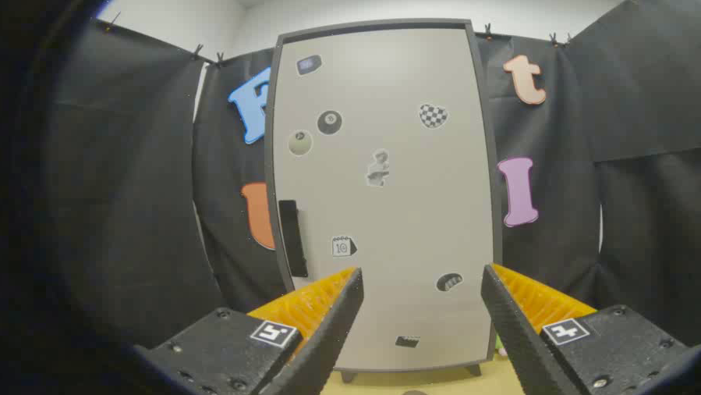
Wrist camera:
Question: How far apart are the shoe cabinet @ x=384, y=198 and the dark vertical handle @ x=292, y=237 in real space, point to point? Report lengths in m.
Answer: 0.178 meters

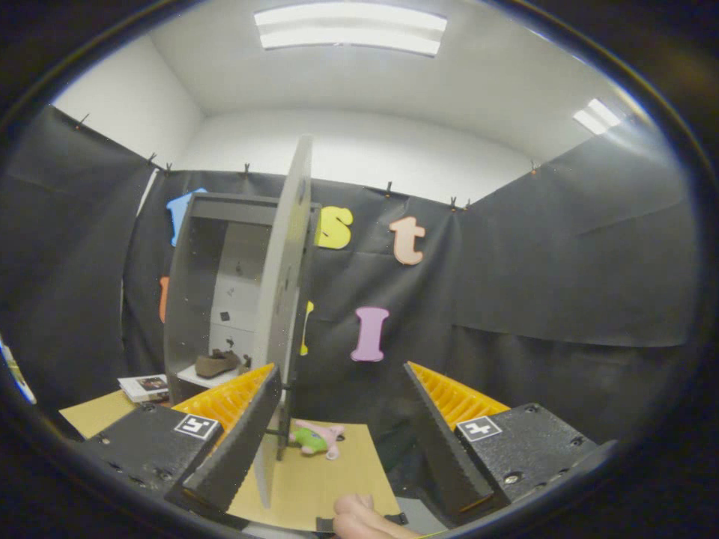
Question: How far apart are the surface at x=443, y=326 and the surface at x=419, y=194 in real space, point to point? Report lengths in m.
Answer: 0.819 meters

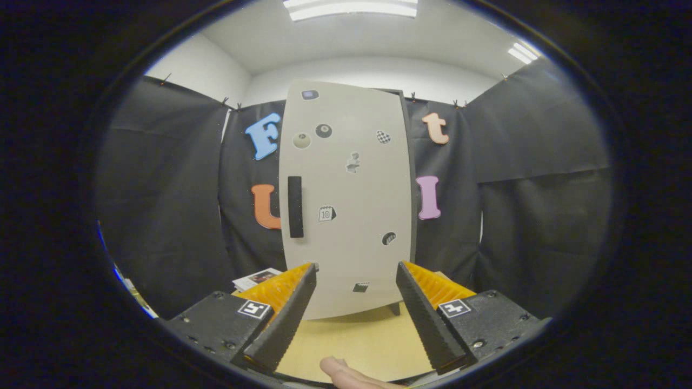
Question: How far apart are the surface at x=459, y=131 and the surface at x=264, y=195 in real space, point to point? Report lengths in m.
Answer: 1.383 meters

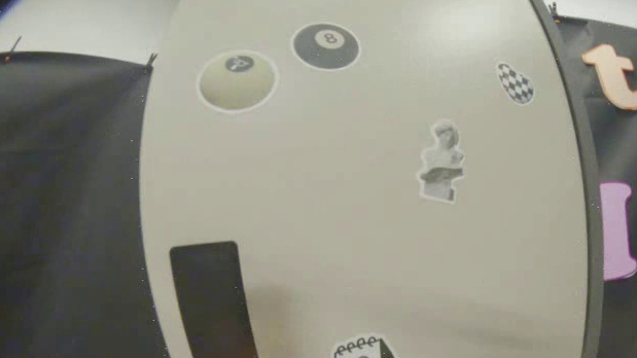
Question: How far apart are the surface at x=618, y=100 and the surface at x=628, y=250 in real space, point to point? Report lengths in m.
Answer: 0.502 meters

